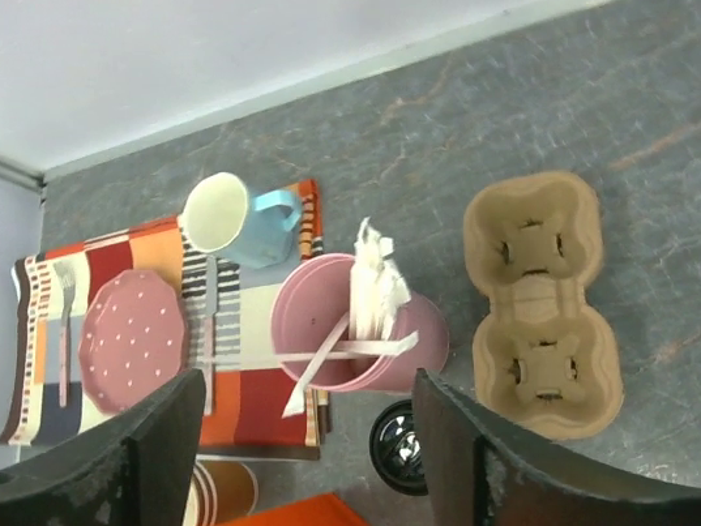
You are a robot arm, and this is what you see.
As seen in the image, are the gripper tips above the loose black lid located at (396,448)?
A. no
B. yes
B.
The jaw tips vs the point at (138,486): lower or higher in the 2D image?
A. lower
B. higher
B.
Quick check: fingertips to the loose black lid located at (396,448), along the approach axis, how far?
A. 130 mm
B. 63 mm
A.
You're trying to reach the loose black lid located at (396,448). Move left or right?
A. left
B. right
B.
